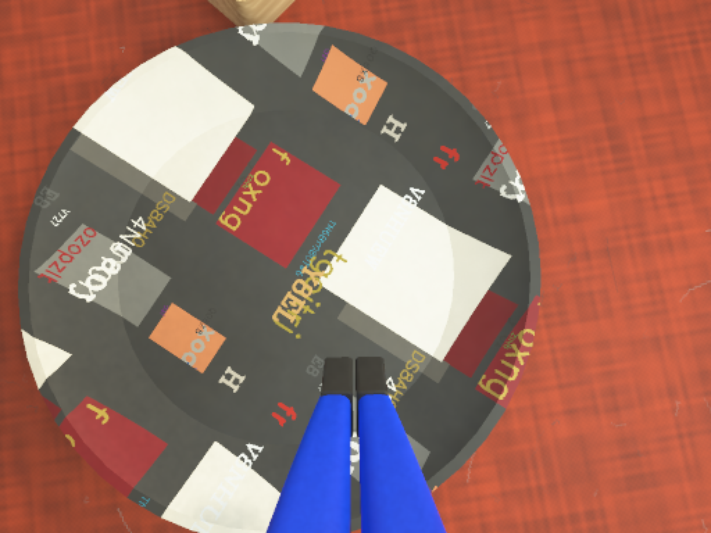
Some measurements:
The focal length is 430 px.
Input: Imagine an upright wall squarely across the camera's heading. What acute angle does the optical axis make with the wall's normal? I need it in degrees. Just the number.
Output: 84
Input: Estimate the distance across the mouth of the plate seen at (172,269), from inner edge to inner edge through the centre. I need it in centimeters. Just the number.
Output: 19.6
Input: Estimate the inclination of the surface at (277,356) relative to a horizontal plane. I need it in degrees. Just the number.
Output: 0
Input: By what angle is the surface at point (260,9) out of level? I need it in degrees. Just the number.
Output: 90
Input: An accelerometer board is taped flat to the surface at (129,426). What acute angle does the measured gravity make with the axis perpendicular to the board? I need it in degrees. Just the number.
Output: 29
